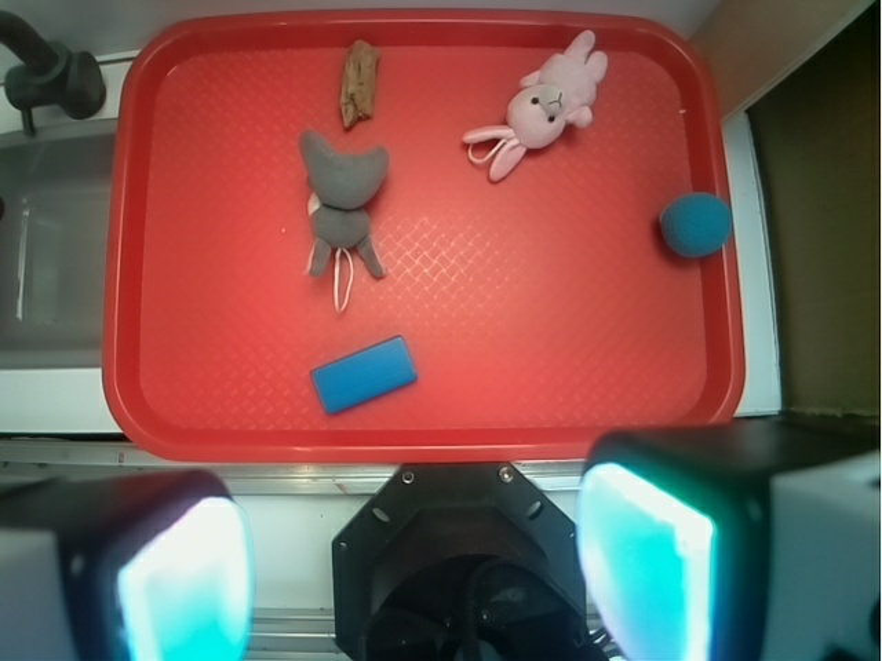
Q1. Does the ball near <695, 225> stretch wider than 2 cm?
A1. Yes.

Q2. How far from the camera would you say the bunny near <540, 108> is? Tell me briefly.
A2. 29.3 cm, roughly.

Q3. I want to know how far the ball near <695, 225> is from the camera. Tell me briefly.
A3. Maybe 28.8 cm.

